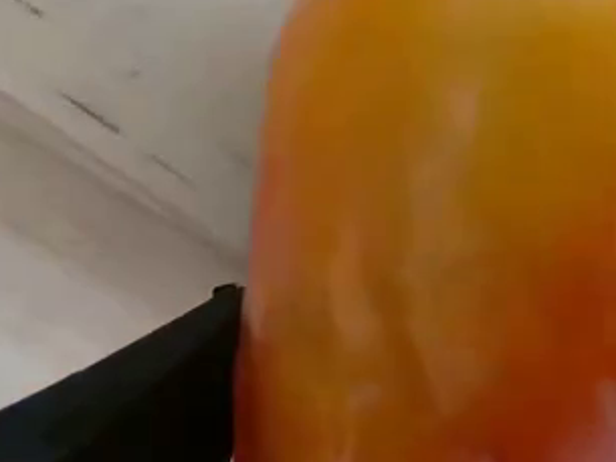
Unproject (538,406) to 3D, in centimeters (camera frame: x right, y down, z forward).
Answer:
(2.3, 1.8, 6.5)

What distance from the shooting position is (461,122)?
0.204ft

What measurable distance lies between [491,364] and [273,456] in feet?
0.096

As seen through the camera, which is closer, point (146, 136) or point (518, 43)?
point (518, 43)

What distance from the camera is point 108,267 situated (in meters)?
0.127

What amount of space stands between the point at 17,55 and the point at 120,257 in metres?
0.038

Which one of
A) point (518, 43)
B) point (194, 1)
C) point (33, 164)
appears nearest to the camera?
point (518, 43)

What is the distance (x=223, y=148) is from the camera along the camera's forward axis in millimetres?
110

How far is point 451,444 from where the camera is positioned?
67 millimetres

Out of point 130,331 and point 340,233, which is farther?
point 130,331

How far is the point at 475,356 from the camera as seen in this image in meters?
0.065

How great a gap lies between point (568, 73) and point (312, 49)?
2.9 centimetres

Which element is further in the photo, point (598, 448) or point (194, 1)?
point (194, 1)

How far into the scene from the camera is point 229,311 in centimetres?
9.7

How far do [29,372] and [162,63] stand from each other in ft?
0.244

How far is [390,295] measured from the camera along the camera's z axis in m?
0.068

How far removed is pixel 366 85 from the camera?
0.218ft

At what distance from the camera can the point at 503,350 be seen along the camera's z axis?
0.064m

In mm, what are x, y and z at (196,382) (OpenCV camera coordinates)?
(-13, 19, 84)

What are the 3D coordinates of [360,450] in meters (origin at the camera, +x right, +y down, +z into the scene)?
(0.006, 0.024, 0.071)

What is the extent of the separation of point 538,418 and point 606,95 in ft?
0.108

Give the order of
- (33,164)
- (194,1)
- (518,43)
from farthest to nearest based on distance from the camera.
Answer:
(33,164) > (194,1) > (518,43)
